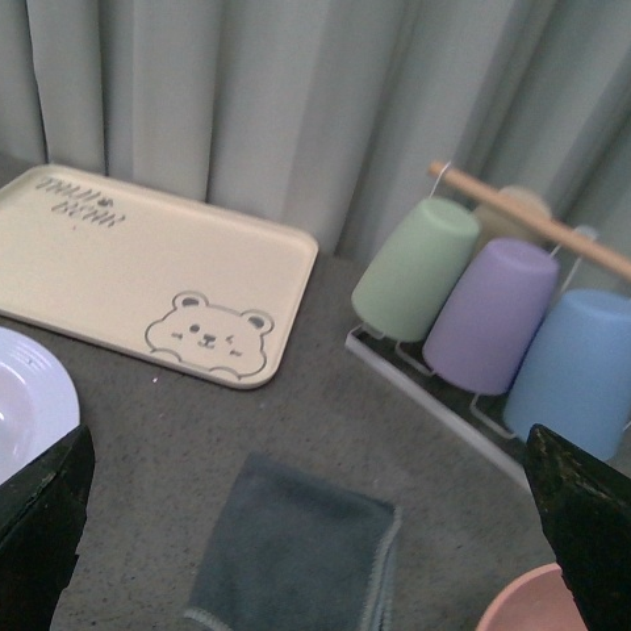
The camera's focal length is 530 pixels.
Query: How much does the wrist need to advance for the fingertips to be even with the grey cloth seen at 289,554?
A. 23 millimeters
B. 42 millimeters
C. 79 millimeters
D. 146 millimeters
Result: D
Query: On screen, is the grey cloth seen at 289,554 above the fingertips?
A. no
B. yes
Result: A
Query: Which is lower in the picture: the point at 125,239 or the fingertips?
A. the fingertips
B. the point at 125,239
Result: A
